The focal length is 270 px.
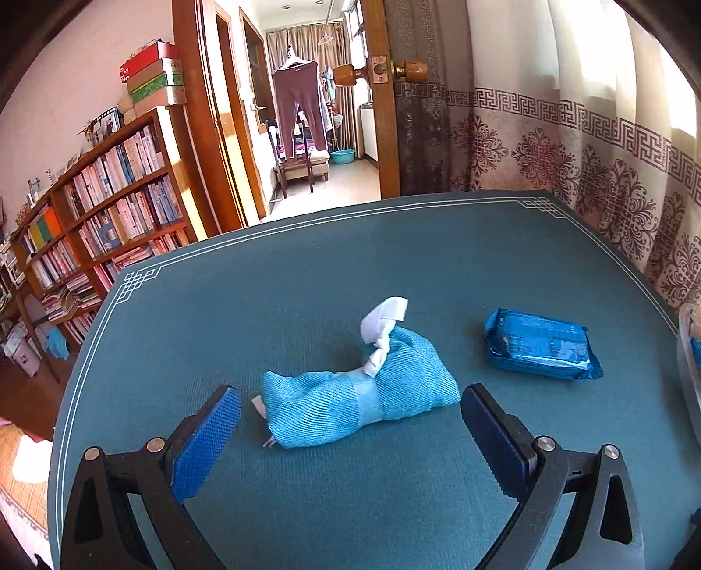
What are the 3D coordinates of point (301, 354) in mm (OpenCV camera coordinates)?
(-38, 34, 196)

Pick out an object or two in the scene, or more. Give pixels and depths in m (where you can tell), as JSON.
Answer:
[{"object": "dark teal mat-covered desk", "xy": [351, 504], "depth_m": 0.121}, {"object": "clear plastic round bowl", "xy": [686, 364]}, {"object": "knotted white tag", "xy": [383, 319], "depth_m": 0.156}]

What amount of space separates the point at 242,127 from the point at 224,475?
233.4 cm

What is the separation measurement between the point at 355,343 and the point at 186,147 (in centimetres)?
119.4

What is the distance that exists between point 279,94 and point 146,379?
8.303 feet

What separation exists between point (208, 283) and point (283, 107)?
237.3cm

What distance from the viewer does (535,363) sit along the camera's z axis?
0.477 ft

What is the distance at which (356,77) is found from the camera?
0.364m

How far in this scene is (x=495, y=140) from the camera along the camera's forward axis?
439 millimetres

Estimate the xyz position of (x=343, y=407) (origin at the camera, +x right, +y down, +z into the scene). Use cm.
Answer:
(-0.5, 5.1, 13.3)

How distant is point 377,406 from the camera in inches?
5.40

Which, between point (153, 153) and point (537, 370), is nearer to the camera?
point (537, 370)

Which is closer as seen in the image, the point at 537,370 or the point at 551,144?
the point at 537,370

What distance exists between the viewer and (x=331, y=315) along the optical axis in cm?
22.1

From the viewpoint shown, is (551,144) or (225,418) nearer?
(225,418)

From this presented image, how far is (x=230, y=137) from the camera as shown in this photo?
39.39 inches

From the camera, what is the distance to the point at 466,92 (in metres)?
0.523

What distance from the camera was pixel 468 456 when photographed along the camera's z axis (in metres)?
0.132
